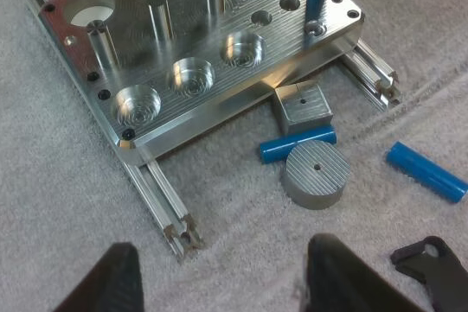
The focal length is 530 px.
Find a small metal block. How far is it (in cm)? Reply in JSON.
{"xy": [301, 109], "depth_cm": 45.0}
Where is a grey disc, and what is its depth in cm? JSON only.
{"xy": [317, 174], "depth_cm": 41.7}
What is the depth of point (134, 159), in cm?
42.8
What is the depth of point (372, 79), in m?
0.47
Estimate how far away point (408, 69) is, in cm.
49.9
